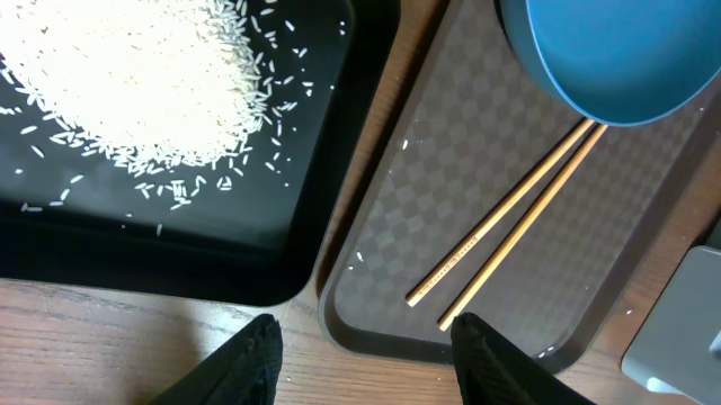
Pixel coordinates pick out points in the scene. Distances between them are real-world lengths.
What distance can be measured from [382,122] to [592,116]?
131 millimetres

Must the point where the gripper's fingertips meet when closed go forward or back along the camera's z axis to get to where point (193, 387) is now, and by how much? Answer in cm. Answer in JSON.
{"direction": "back", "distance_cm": 3.7}

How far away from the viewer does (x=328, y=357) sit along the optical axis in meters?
0.285

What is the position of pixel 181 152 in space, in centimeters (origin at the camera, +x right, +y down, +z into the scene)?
(-10.0, -2.8, 20.1)

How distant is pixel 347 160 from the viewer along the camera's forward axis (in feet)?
0.659

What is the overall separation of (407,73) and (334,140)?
6.4 centimetres

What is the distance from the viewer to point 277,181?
8.85 inches

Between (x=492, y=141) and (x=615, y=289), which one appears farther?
(x=615, y=289)

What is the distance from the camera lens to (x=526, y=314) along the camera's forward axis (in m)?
0.343

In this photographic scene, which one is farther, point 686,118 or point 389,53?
point 686,118

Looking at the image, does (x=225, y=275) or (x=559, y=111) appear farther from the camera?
(x=559, y=111)

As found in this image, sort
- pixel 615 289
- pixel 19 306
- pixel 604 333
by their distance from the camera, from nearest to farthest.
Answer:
pixel 19 306
pixel 615 289
pixel 604 333

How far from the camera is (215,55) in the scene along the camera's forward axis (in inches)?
7.51

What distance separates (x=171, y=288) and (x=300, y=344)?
116mm

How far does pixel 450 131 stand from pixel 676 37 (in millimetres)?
179

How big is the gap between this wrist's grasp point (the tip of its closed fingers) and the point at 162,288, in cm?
13.6

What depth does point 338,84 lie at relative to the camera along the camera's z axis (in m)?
0.215

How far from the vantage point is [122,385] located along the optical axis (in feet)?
0.780

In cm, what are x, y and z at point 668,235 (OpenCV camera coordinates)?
(32.1, 3.4, 38.0)

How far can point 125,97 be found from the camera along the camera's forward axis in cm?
18.4

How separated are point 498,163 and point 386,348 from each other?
6.61 inches

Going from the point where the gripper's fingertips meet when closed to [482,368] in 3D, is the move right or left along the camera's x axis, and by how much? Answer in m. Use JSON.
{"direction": "right", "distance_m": 0.025}

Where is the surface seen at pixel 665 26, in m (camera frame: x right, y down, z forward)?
(0.219, -0.128, 0.263)

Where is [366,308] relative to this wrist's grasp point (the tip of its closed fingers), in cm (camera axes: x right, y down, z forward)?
(0.4, 4.7, 18.4)

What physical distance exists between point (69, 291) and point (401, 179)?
21.1cm

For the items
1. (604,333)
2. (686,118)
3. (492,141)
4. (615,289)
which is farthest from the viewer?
(604,333)

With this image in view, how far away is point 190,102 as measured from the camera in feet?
0.637
